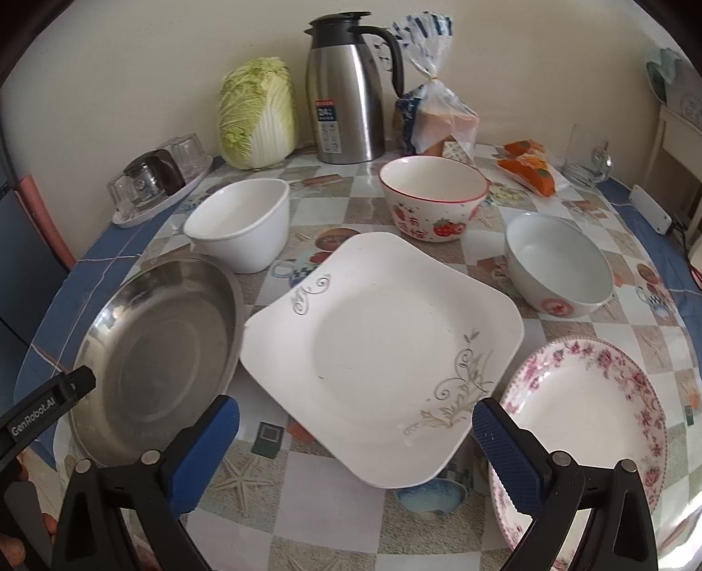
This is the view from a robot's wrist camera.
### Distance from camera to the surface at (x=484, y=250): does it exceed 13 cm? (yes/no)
yes

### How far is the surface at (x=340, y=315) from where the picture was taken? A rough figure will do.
about 23 cm

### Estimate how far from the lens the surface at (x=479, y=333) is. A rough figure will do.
about 19 cm

